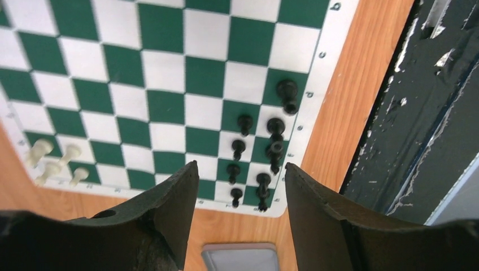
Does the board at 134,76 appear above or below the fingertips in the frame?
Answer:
Above
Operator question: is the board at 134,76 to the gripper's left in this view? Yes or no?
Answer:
Yes
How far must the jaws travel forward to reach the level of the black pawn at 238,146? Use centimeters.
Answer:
7.7 cm
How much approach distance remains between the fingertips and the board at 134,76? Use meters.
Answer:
0.106 m
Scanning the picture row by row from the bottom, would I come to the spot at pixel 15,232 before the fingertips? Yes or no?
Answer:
Yes
